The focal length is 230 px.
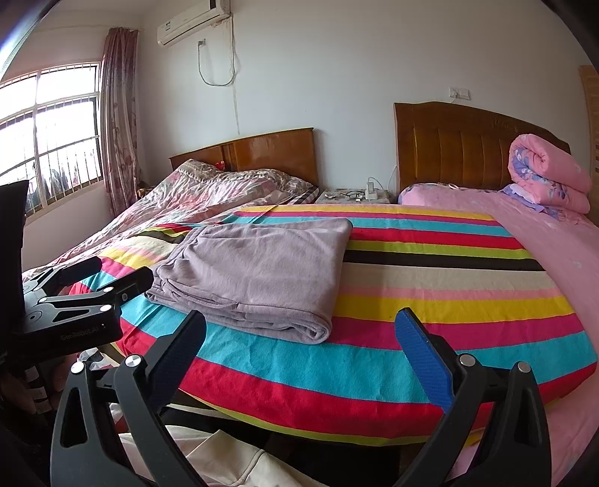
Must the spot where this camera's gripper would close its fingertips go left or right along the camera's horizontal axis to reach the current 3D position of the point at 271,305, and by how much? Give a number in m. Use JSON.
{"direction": "left", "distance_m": 0.034}

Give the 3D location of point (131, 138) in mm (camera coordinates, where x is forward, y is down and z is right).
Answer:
(1718, -1138, -1755)

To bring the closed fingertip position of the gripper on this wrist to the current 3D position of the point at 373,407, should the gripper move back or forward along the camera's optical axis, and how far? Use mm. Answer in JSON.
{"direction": "forward", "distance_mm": 39}

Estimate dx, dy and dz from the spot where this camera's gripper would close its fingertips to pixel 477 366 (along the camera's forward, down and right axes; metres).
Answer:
(-0.077, 0.003, 0.058)

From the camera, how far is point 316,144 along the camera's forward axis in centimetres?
163.3

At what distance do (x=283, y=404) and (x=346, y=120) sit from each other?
1.729 metres

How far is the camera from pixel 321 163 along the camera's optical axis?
66.67 inches

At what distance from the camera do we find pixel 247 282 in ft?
0.953

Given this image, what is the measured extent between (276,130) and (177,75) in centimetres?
130.8

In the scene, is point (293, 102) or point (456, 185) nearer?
point (456, 185)

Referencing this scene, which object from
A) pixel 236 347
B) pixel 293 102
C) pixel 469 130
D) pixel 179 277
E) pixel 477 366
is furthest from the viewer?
pixel 293 102

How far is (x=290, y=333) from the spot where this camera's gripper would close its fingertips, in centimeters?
14.1

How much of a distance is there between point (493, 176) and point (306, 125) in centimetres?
145.3

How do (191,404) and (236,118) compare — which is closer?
(191,404)

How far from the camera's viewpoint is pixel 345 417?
163 millimetres

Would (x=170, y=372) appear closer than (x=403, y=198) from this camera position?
Yes

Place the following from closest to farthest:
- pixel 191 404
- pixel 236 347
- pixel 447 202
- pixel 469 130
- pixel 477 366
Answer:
1. pixel 477 366
2. pixel 191 404
3. pixel 236 347
4. pixel 447 202
5. pixel 469 130

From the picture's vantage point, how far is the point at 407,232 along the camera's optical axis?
18.50 inches

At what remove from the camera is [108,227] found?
1221 mm

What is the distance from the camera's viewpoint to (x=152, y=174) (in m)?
2.184

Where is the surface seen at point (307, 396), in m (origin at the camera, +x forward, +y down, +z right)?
(0.189, 0.142, 0.006)

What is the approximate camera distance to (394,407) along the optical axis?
0.163 m

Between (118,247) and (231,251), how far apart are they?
0.451 meters

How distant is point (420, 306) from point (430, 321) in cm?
3.0

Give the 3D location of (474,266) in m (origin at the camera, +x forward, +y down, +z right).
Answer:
(0.327, 0.032, 0.308)

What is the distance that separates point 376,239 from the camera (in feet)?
1.502

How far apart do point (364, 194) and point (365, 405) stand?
1478 mm
